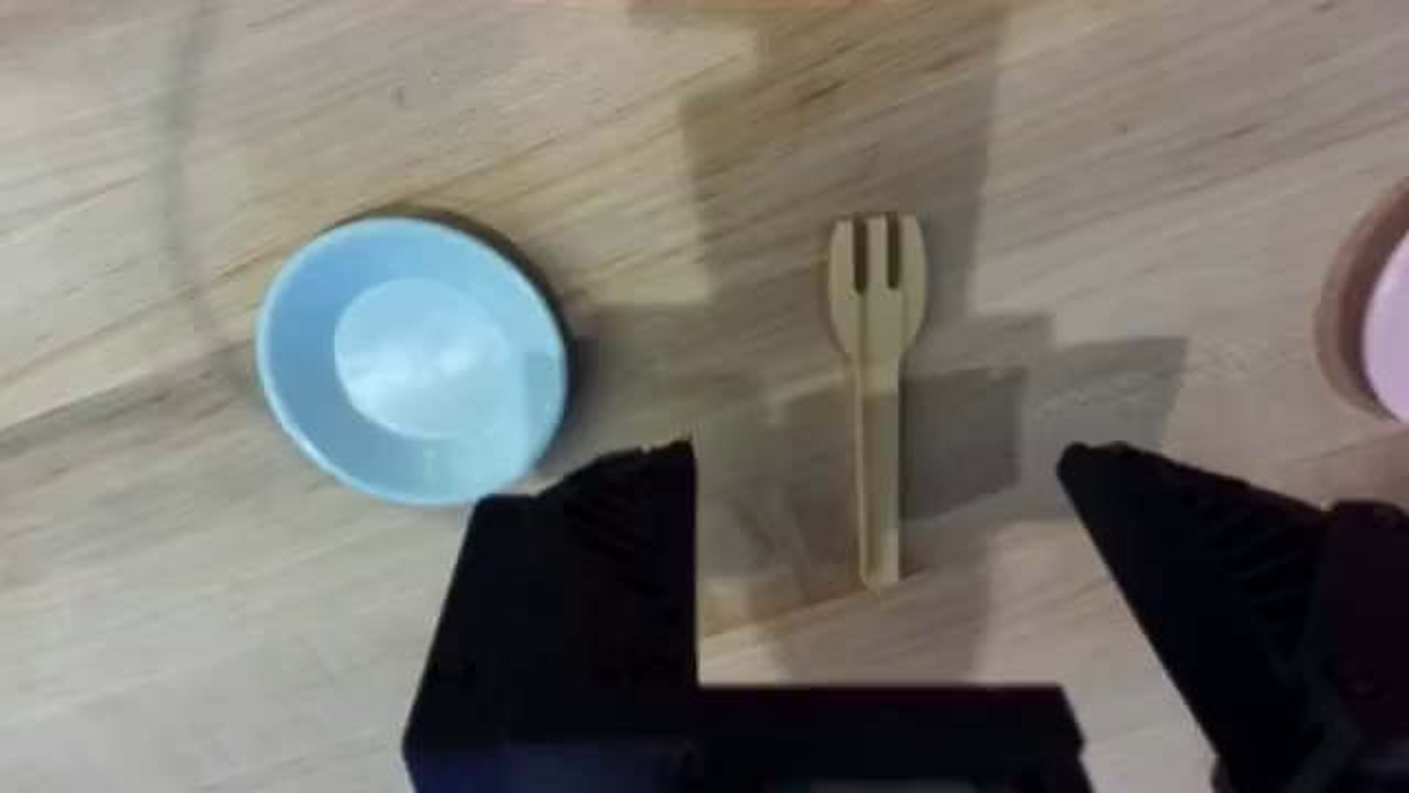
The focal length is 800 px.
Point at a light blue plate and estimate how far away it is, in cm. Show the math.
Location: (408, 340)
Edges: (258, 361), (566, 361)
Size in the image = 566 − 258 = 308 px
True size ≈ 7.9 cm
Depth = focal length × true size ÷ size in the image = 800 × 7.9 ÷ 308 = 20.5 cm
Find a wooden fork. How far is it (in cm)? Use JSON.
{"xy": [877, 243], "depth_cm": 20.6}
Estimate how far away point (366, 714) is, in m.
0.27
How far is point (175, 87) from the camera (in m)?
0.19
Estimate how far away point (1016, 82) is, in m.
0.20
